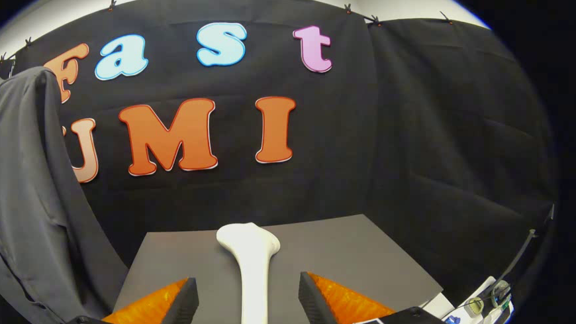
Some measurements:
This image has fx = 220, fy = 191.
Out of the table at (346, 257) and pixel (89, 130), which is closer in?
The table at (346, 257)
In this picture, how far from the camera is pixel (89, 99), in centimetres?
About 55.8 cm
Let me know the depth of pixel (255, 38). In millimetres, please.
About 817 mm
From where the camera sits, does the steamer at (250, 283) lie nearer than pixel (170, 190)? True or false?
True
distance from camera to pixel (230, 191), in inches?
About 36.5 in
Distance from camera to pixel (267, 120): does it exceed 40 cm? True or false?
True
